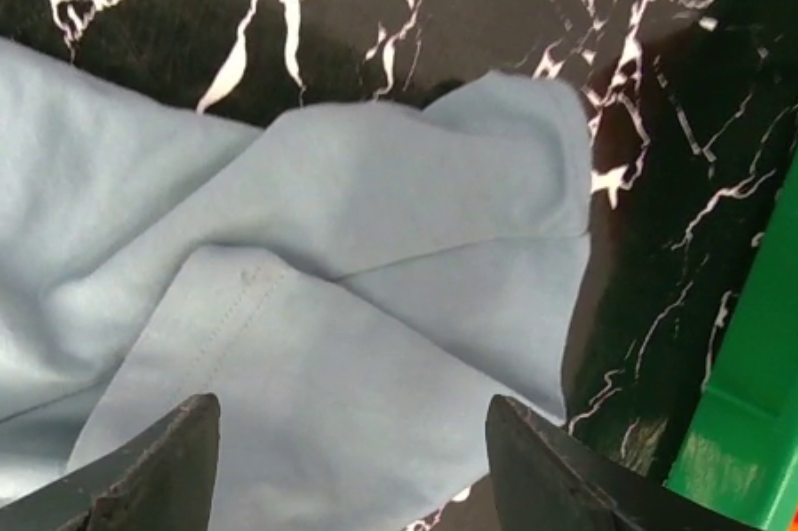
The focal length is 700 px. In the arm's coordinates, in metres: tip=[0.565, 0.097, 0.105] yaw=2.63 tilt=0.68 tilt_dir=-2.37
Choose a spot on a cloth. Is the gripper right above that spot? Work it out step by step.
Cloth: at (38, 256)
Spot straight below the gripper: (305, 335)
Gap right in the image ≈ -0.076 m
Gap up in the image ≈ 0.025 m
Image right, in the arm's axes = (cos(yaw), sin(yaw)) = (cos(2.63), sin(2.63)) = (-0.872, 0.490)
Image up, in the arm's axes = (-sin(yaw), cos(yaw)) = (-0.490, -0.872)
Move = gap right × image right + gap up × image up = -0.076 × (-0.872, 0.490) + 0.025 × (-0.490, -0.872) = (0.054, -0.059) m
Target = tip + move = (0.565, 0.097) + (0.054, -0.059) = (0.619, 0.038) m
Length of the move = √(0.054² + (-0.059)²) = 0.080 m
Lined up (within 0.02 m)? 0.080 ≥ 0.02, so no
